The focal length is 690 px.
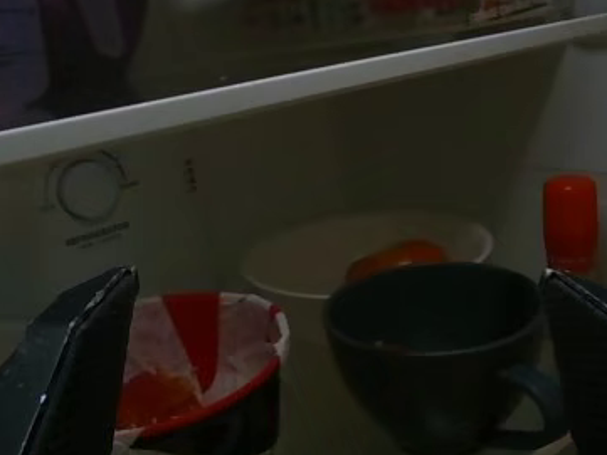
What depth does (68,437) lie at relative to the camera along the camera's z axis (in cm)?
7.5

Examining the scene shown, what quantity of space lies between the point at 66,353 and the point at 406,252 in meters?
0.350

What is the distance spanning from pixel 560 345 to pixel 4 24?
20.6cm

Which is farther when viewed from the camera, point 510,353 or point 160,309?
point 160,309

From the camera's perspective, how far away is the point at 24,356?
79mm

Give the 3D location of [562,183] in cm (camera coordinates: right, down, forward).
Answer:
(14.5, -2.5, 38.6)

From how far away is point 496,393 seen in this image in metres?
0.274

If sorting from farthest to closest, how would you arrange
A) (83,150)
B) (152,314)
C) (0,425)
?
(152,314)
(83,150)
(0,425)

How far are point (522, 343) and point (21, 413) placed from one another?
23.1 centimetres

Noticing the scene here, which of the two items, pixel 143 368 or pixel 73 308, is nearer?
pixel 73 308

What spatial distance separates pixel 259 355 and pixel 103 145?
180mm

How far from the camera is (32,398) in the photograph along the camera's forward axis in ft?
0.237

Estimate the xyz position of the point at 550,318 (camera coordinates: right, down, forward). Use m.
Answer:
(0.038, 0.014, 0.105)

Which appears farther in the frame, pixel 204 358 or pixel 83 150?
pixel 204 358

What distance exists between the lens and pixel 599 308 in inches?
3.61

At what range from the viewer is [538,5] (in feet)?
1.225

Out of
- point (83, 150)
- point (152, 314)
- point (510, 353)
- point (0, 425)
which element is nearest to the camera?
point (0, 425)

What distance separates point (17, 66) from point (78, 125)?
98mm

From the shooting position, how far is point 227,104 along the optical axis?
174 mm

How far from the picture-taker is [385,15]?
0.328 m

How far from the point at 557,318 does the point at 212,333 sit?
0.267 metres

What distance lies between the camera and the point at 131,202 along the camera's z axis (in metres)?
0.469

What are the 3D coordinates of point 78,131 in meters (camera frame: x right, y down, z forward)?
(-0.051, -0.022, 0.153)
